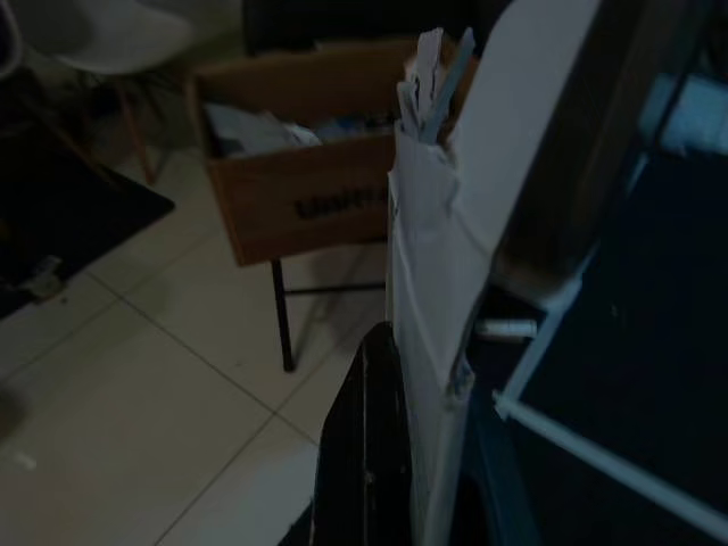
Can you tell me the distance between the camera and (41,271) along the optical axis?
1154mm

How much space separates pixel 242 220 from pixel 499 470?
22.89 inches

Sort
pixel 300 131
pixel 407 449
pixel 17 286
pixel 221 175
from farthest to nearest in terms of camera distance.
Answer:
pixel 17 286
pixel 300 131
pixel 221 175
pixel 407 449

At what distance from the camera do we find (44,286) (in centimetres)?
116.1

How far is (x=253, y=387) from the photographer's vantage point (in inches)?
38.24

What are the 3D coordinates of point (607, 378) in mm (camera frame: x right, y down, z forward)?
(482, 222, 910)

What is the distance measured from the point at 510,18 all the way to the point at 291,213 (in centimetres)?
57.7

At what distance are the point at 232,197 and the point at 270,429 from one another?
1.706 feet

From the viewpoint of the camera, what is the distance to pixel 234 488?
837 mm

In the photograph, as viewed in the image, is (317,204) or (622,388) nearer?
(317,204)

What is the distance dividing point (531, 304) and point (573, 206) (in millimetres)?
237

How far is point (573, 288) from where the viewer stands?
1079mm

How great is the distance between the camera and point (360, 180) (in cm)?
61.6

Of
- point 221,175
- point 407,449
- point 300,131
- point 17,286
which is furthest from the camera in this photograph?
point 17,286

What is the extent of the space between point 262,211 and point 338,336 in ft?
1.634

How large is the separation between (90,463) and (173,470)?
0.165 meters

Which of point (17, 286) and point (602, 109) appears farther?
point (17, 286)

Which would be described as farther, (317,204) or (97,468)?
(97,468)

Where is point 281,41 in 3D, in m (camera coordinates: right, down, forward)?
(-0.151, -0.409, 0.838)

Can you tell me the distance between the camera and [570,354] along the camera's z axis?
3.130 ft

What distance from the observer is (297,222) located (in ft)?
2.095

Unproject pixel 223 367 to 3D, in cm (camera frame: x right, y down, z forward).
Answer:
(-30.9, 22.2, 100.8)

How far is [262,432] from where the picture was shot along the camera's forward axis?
2.961 ft
